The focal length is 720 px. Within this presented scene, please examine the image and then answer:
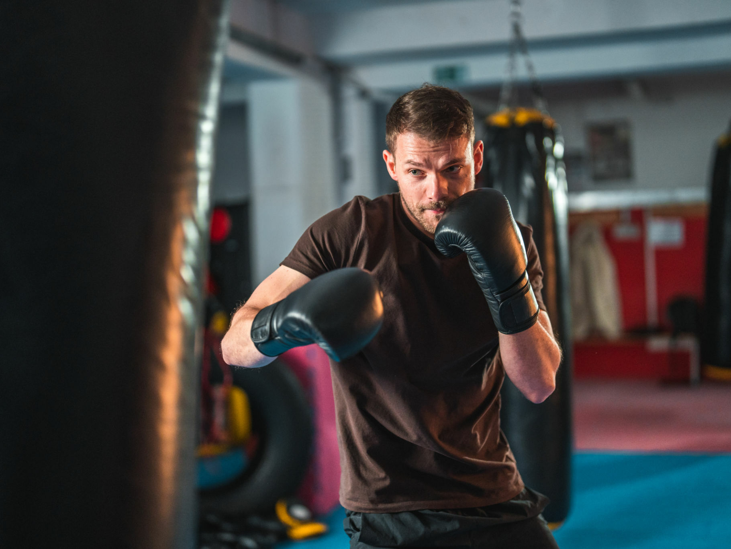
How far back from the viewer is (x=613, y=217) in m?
8.46

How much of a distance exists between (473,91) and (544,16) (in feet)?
9.21

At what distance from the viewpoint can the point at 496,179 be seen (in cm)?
316

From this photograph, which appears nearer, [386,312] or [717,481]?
[386,312]

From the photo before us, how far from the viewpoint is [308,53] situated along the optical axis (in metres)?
5.90

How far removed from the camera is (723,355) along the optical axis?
482cm

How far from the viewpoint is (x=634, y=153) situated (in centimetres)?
855

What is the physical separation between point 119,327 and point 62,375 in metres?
0.09

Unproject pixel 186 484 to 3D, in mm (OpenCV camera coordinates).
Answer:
(-263, 309, 1063)

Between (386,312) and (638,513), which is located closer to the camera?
(386,312)

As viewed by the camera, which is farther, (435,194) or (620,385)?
(620,385)

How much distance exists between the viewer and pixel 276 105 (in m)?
5.85

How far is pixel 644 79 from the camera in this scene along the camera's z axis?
8109mm

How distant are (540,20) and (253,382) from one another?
3.49m

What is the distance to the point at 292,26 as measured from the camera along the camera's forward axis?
224 inches

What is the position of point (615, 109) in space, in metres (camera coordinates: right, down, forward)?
(3.02, -1.98, 8.63)

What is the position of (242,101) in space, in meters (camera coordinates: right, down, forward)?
(-1.30, -1.83, 7.63)

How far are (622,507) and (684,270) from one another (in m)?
4.95

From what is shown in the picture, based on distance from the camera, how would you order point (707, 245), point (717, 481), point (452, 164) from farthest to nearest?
1. point (707, 245)
2. point (717, 481)
3. point (452, 164)

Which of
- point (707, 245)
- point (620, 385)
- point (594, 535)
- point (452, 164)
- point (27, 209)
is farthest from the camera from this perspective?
point (620, 385)

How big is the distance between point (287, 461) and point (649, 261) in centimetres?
587

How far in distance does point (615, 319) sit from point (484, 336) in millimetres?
7012

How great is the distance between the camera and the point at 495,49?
19.3 feet
